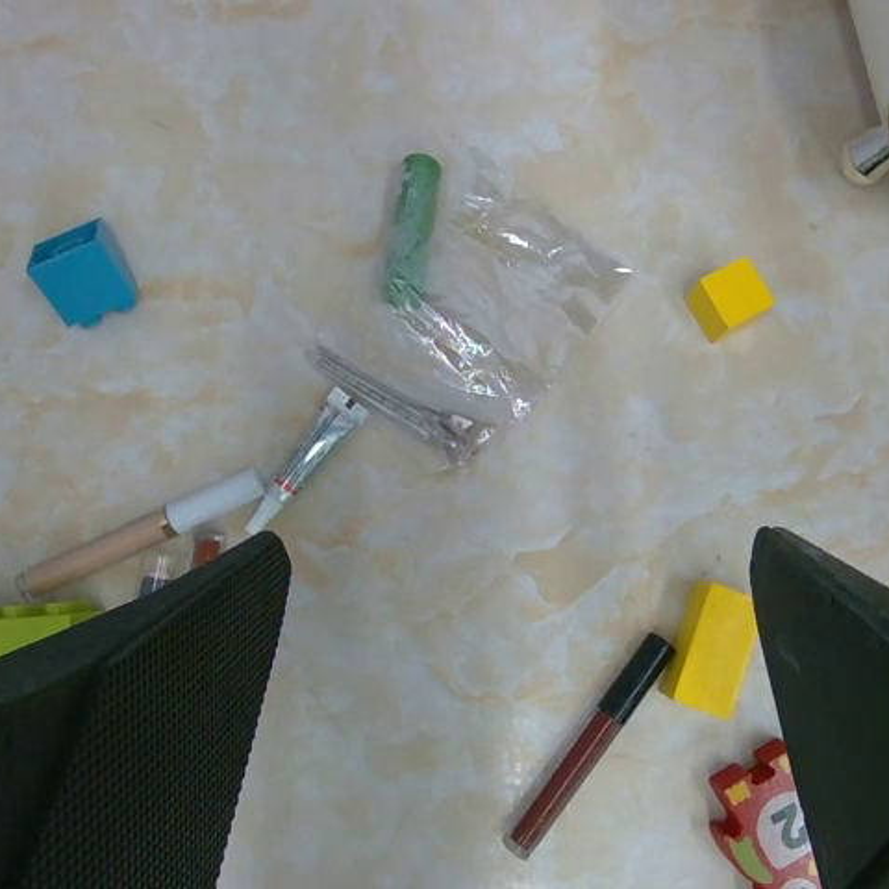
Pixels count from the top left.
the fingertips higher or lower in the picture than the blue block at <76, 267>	Lower.
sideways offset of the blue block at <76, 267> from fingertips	Left by 18.3 cm.
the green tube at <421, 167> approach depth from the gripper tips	24.3 cm.
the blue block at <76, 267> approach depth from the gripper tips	18.6 cm.
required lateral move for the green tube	Left.
